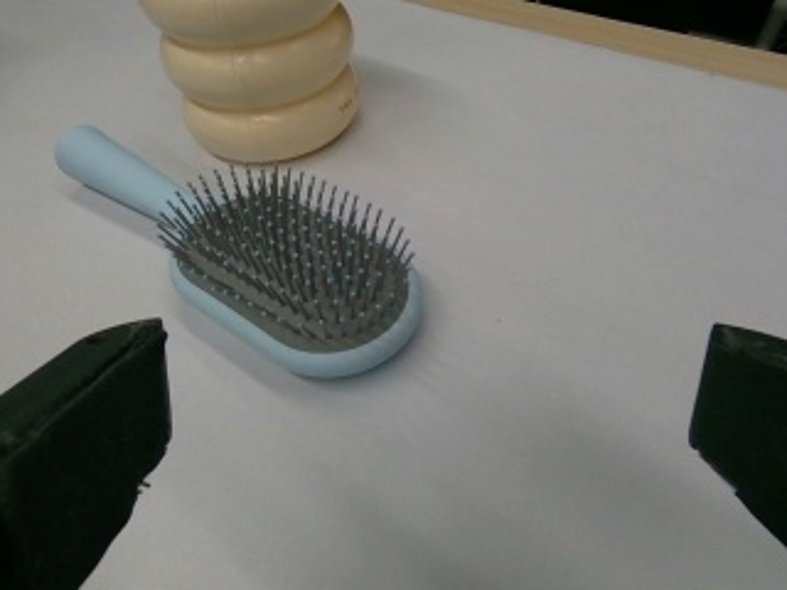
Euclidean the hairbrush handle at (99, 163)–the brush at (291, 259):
131 millimetres
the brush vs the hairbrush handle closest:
the brush
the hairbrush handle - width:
24 millimetres
